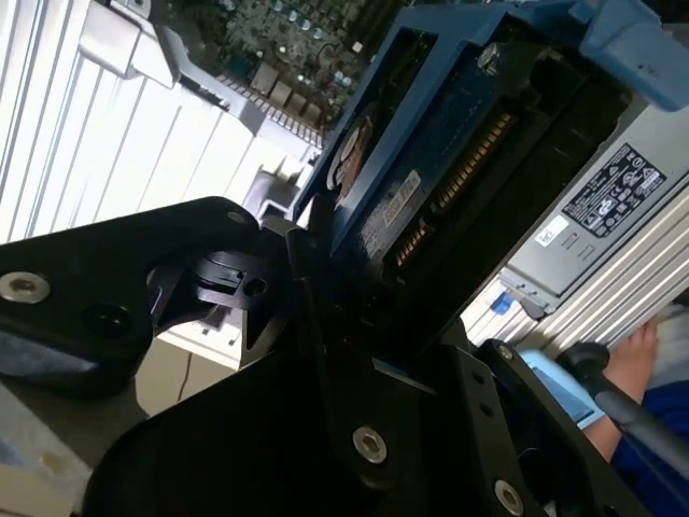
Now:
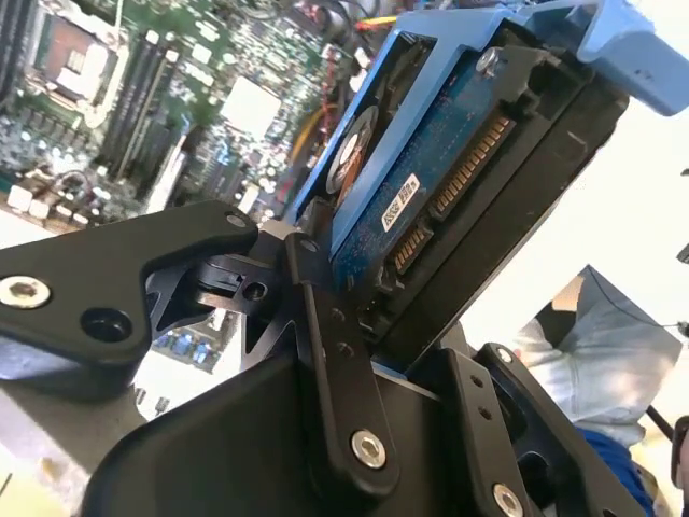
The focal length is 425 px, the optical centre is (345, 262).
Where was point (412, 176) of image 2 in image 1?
moved
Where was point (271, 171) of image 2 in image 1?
hidden
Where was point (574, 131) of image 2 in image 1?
moved
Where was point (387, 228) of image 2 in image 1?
moved
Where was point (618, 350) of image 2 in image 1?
out of view
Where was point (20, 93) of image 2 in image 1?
out of view
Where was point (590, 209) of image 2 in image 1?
out of view
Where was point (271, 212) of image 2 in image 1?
hidden
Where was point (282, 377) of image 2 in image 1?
on the gripper
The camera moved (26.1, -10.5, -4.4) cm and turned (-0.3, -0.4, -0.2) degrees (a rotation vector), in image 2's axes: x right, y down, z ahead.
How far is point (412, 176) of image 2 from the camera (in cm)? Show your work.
Same point in image 1: it moved, so can't triangulate
Estimated depth ≈ 10.6 cm
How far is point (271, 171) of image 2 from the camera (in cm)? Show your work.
Same point in image 1: hidden, so can't triangulate
Estimated depth ≈ 44.8 cm
